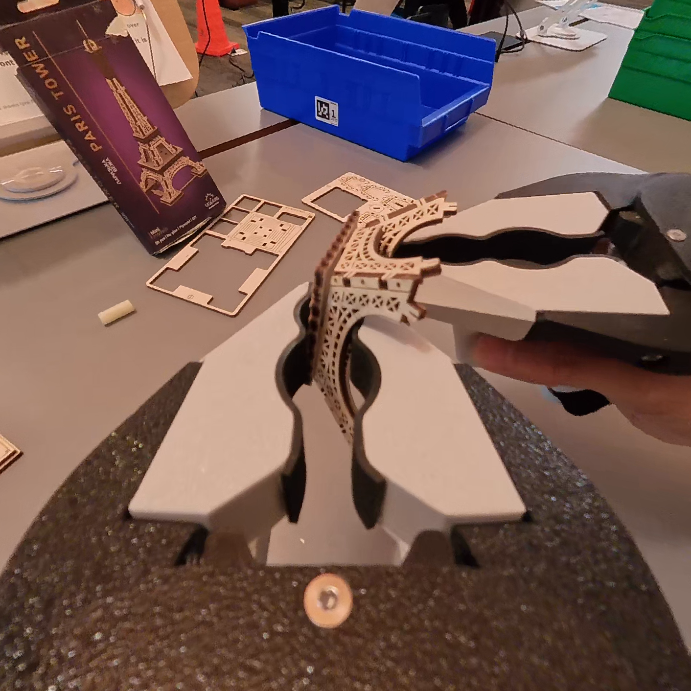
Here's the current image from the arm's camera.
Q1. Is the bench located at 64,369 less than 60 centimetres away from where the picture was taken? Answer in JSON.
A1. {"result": true}

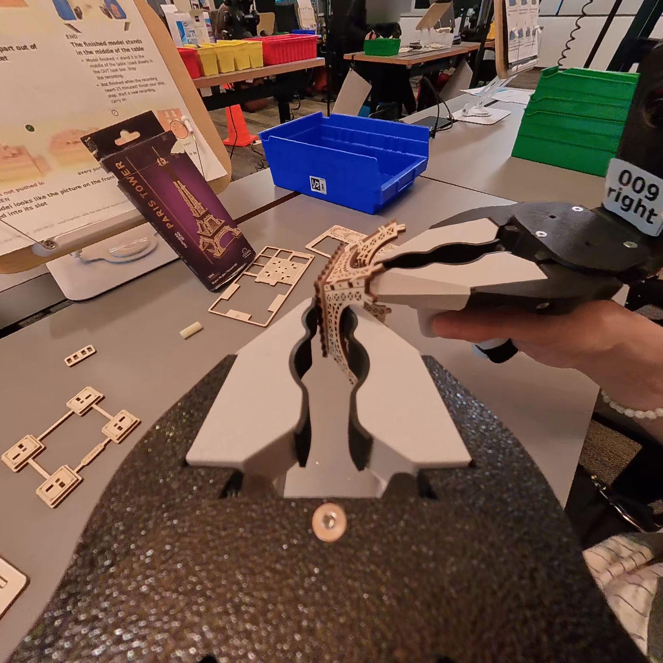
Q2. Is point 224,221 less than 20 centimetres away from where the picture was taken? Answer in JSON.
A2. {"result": false}

